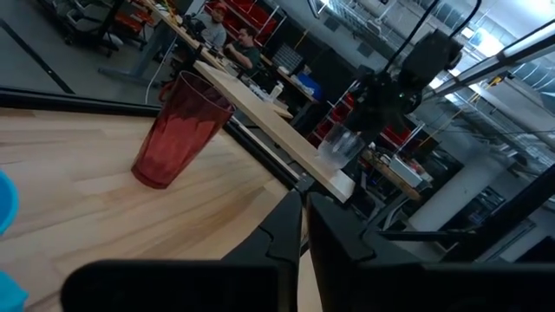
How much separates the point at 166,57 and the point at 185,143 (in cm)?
338.3

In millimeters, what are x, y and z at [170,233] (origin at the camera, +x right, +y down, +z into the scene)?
(-141, 97, 364)

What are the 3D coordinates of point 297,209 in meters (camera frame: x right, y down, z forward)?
(0.006, 0.016, 0.087)

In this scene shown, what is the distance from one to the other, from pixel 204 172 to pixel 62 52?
2.931 meters

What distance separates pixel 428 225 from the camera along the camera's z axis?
178.76 inches

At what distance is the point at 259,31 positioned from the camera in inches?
183.69

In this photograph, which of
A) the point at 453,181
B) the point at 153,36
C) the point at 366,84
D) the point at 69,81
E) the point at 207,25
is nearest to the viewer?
the point at 366,84

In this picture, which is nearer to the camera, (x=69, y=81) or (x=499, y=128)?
(x=69, y=81)

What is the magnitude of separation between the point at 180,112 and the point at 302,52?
446.5cm

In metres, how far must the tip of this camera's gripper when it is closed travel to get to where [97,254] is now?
0.263

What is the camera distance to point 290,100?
177.70 inches

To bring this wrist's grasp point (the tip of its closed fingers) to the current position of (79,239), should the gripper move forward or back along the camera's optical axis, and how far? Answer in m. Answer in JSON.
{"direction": "forward", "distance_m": 0.165}

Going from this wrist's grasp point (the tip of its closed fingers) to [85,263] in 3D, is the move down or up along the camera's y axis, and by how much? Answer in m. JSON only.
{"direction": "down", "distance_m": 0.079}

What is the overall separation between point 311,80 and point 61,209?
14.474ft

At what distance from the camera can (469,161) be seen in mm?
4391

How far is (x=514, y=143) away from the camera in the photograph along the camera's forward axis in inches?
157.17

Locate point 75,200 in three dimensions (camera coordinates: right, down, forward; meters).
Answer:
(-0.224, 0.046, 0.305)

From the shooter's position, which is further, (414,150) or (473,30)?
(414,150)

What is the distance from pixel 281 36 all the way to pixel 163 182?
4.722 meters

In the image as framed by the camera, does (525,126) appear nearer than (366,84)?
No

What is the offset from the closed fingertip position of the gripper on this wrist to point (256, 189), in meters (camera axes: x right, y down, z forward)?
(-0.063, 0.052, 0.543)

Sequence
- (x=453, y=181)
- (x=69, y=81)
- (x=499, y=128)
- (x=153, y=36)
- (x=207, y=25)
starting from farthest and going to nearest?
(x=453, y=181), (x=499, y=128), (x=153, y=36), (x=207, y=25), (x=69, y=81)

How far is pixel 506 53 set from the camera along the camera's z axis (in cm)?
230.1

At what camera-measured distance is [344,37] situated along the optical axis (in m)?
4.570

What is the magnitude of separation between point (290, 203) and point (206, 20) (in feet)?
10.383

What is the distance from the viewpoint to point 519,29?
294.6 centimetres

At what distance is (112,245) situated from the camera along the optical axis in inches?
11.54
